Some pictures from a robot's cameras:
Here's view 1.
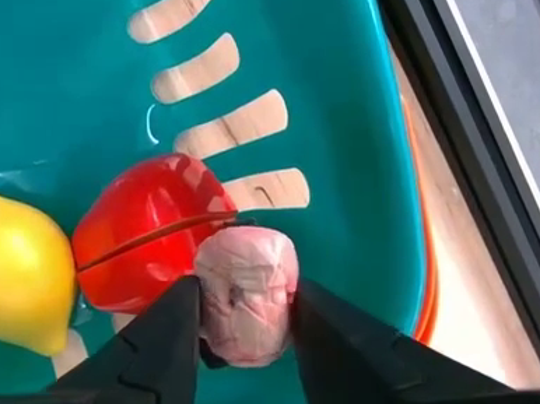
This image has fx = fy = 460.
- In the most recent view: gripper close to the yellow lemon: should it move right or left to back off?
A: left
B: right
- B: right
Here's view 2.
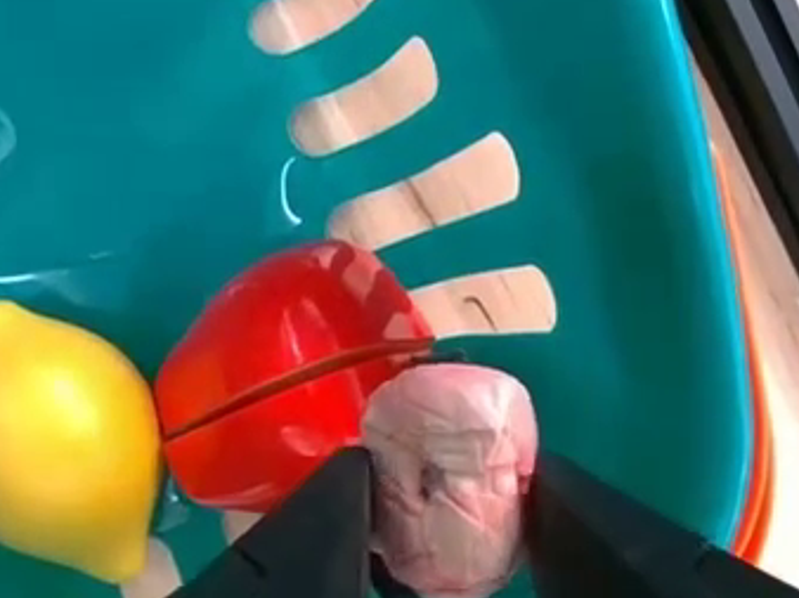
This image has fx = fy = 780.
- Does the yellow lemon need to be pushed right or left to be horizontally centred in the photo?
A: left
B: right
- B: right
